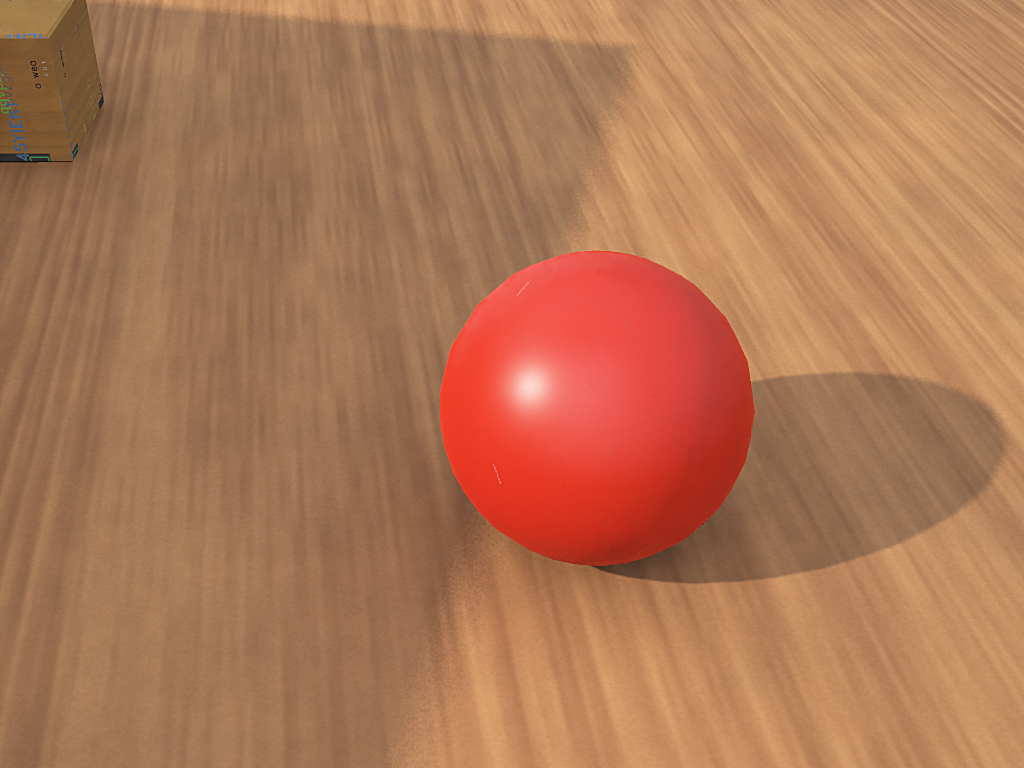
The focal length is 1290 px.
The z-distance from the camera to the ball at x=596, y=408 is 20.6 centimeters.
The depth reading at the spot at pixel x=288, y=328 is 30.7 centimeters.
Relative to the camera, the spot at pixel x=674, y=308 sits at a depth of 21.5 centimeters.
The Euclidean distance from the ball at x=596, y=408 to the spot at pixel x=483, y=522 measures 5.4 centimeters.
